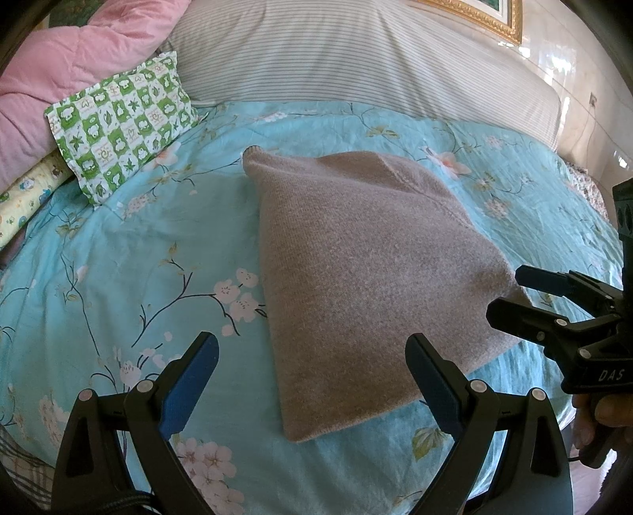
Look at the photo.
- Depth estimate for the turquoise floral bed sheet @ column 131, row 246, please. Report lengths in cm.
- Roughly 24.3 cm.
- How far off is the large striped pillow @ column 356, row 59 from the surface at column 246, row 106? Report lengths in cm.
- Roughly 28.6 cm.
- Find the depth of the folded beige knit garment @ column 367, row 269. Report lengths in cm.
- Roughly 16.3 cm.
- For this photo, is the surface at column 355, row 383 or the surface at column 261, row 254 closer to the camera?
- The surface at column 355, row 383.
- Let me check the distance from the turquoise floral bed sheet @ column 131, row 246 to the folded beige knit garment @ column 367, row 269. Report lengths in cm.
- Roughly 27.7 cm.
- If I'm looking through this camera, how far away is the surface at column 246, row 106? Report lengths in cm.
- Roughly 47.8 cm.
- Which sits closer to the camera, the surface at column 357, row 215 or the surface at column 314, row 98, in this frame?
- The surface at column 357, row 215.
